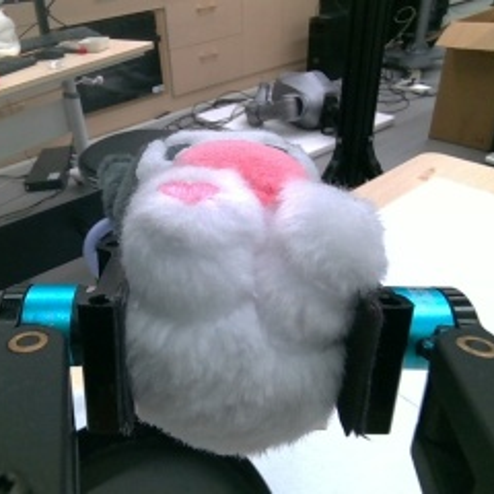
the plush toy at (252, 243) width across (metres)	0.046
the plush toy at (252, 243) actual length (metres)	0.066
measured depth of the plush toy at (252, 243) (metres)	0.075
